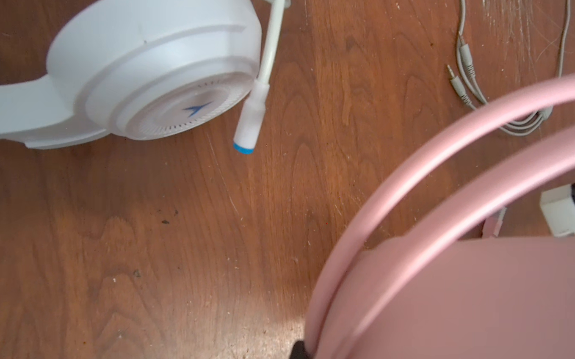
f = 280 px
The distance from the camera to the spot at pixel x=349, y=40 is 259 millimeters.
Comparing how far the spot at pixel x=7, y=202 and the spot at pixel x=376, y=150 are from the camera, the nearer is the spot at pixel x=7, y=202.
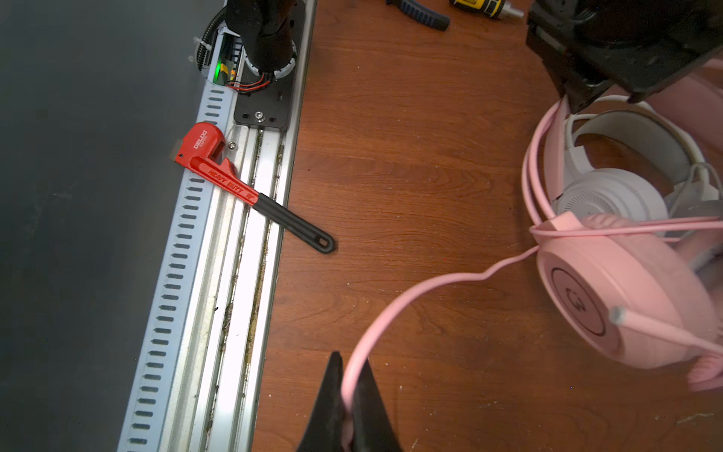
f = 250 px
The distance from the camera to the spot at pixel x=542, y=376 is 304 millimeters.
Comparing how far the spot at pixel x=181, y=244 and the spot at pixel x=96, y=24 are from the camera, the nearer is the spot at pixel x=181, y=244.
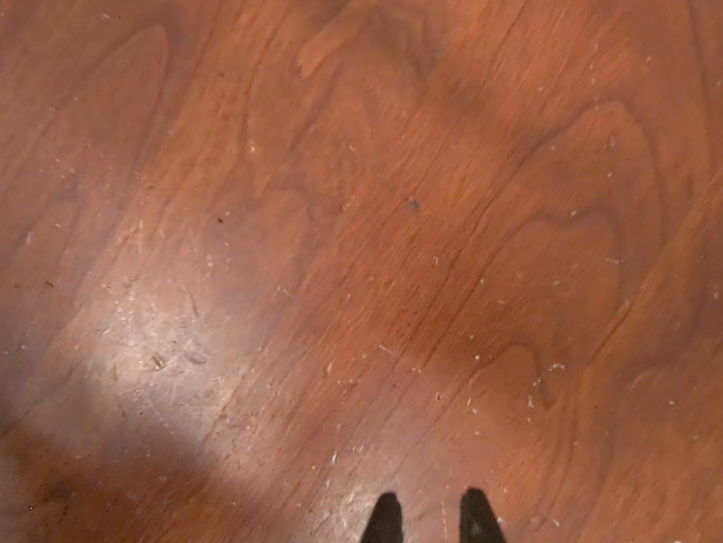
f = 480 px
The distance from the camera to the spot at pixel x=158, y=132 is 161 millimeters.
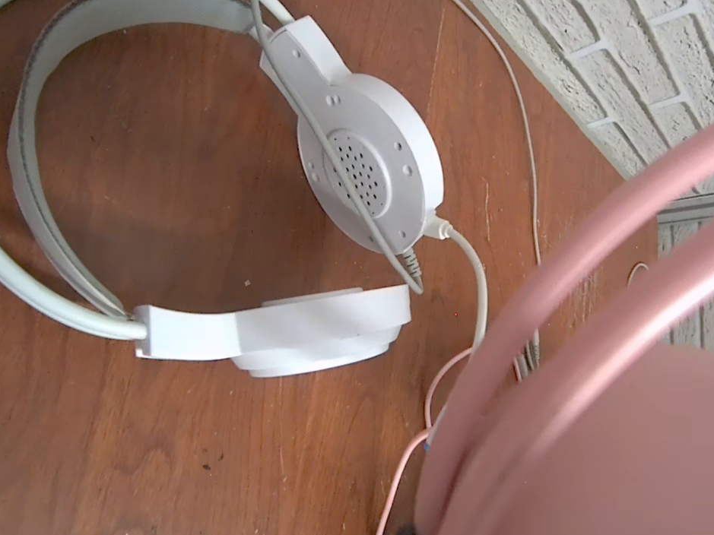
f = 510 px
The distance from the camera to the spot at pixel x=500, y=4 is 524 millimeters.
